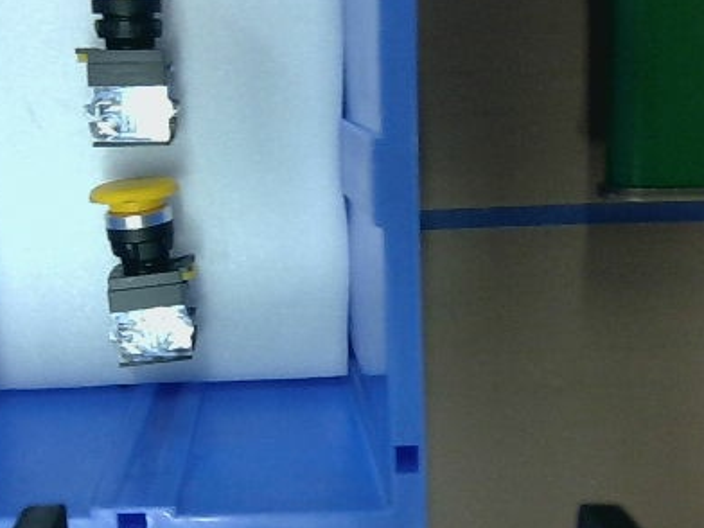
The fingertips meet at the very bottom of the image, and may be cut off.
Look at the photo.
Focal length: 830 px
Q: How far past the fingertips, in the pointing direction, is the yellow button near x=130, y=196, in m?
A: 0.193
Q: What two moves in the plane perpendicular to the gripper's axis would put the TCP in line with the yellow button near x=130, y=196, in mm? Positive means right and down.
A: (-70, -47)
